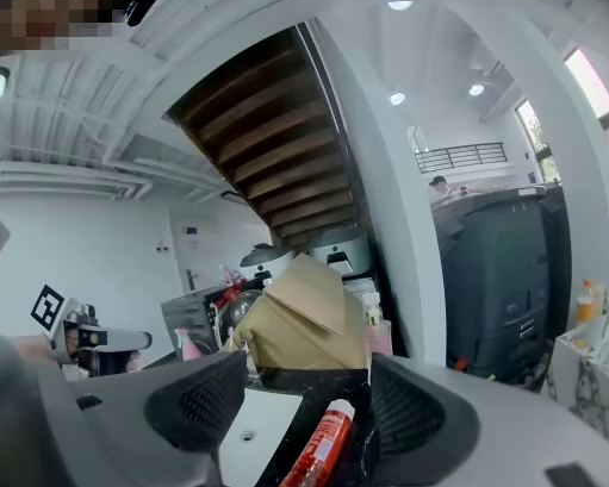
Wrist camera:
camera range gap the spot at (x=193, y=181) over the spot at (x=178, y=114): 1.01 m
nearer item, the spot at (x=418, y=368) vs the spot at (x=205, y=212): The spot at (x=418, y=368)
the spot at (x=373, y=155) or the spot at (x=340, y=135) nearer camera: The spot at (x=373, y=155)
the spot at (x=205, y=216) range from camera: 2.99 m
